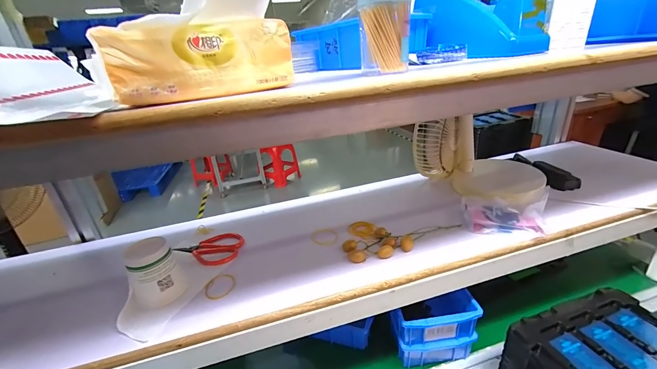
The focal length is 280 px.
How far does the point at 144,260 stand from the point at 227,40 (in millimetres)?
310

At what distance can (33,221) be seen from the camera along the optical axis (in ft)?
3.75

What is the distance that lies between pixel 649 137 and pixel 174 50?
9.278 feet

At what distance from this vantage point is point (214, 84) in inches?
8.58

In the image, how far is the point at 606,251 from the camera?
0.77 metres

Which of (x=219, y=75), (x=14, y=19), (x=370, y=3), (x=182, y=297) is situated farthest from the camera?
(x=14, y=19)

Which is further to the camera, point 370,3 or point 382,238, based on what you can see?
point 382,238

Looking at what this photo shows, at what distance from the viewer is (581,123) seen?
205.4cm

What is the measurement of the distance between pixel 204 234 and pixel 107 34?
0.43m

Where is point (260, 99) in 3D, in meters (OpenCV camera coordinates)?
(-0.052, -0.065, 0.217)

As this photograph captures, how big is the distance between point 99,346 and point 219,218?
0.27 metres

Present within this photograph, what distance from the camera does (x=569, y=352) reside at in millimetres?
395

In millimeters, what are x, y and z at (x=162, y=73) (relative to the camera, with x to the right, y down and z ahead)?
(-115, -77, 196)

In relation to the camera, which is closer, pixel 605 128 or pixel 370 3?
pixel 370 3

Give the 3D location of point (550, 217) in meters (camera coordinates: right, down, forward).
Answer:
(0.387, 0.057, 0.496)

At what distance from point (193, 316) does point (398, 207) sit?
43.5 centimetres

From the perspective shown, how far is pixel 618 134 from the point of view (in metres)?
2.01

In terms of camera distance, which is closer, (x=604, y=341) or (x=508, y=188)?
(x=604, y=341)

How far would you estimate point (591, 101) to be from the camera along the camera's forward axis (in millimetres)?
2104

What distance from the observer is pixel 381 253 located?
431mm

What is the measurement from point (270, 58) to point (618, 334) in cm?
59.5

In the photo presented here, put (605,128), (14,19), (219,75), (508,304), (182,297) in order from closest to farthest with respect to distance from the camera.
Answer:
(219,75) → (182,297) → (14,19) → (508,304) → (605,128)

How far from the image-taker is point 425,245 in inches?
17.55
